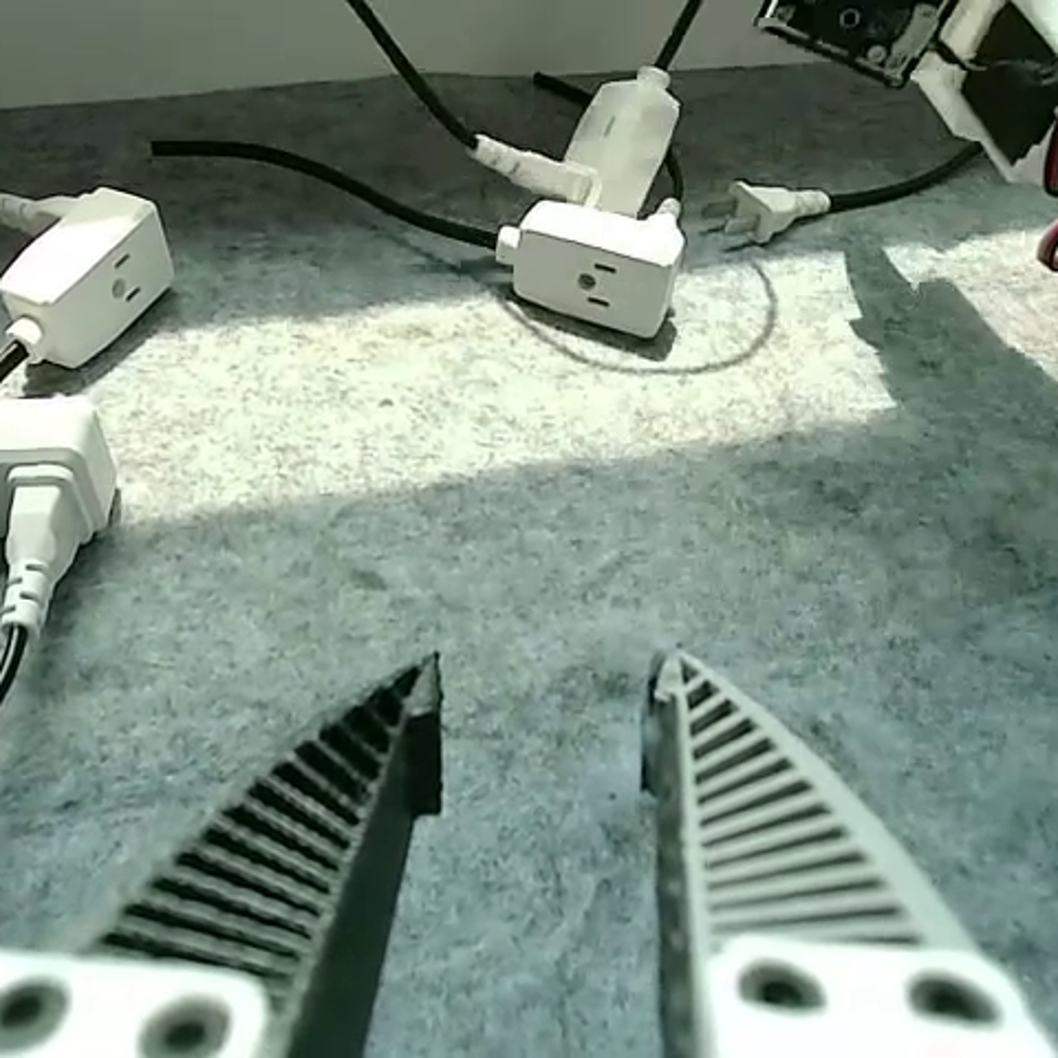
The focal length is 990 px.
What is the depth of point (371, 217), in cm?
34.8
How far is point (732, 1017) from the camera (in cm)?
7.2
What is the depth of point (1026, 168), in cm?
27.0
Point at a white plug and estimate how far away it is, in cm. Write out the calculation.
Pixel: (596, 265)
Opposite edges: (514, 268), (677, 268)
Span in pixels = 677 − 514 = 163 px
Real span ≈ 5.1 cm
Depth = focal length × real span / span in pixels = 990 × 5.1 / 163 = 31.0 cm
